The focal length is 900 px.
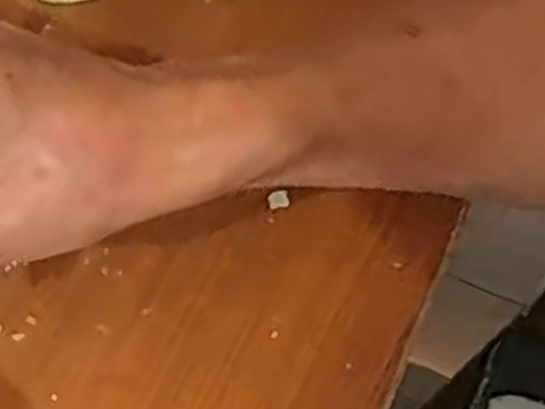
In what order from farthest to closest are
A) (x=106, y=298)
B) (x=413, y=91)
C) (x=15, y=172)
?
(x=106, y=298) → (x=413, y=91) → (x=15, y=172)

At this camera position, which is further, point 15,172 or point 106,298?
point 106,298

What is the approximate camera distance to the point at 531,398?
69.4 centimetres

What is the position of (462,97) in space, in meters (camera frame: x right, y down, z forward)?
(0.059, -0.034, 0.297)

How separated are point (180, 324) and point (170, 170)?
10.3 cm

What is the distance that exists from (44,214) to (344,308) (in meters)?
0.146

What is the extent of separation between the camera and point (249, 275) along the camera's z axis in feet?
1.130

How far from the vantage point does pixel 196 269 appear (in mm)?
344

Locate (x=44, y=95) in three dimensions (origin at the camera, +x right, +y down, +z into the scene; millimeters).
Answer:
(-61, -29, 231)

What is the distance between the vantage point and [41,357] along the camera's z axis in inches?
12.94

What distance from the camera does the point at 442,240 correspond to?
0.354 metres

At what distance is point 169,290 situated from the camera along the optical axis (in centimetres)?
34.1

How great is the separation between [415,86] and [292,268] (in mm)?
93

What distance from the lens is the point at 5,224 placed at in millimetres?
229

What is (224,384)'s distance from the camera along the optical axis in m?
0.327

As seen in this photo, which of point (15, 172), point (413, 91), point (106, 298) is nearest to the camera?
point (15, 172)

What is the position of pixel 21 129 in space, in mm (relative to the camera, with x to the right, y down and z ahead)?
(-66, -20, 228)

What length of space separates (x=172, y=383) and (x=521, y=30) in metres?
0.170

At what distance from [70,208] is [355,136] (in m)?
0.093

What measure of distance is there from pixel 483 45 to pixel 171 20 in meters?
0.152

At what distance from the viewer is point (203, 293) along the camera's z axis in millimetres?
340
